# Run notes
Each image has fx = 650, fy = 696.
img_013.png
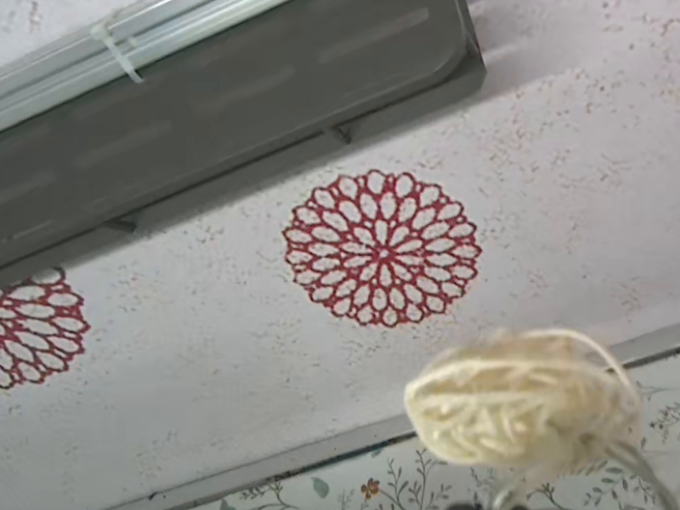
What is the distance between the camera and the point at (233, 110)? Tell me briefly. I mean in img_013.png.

Approximately 0.423 meters.

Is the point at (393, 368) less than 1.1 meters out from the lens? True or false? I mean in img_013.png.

True.

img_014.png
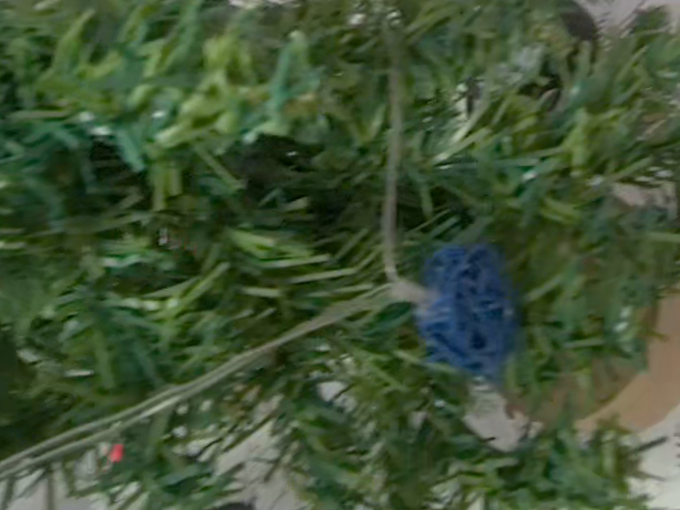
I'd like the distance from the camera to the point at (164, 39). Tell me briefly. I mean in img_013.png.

Roughly 0.437 meters.

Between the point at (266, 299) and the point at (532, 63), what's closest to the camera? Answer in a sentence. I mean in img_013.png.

The point at (532, 63) is closer to the camera.

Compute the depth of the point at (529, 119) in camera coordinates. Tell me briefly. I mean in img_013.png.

Approximately 0.476 meters.

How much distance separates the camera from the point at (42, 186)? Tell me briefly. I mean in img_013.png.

About 0.483 meters from the camera.

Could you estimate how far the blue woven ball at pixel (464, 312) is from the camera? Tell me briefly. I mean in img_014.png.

Roughly 0.170 meters.

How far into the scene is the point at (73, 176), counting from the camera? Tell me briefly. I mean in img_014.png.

0.168 meters from the camera.

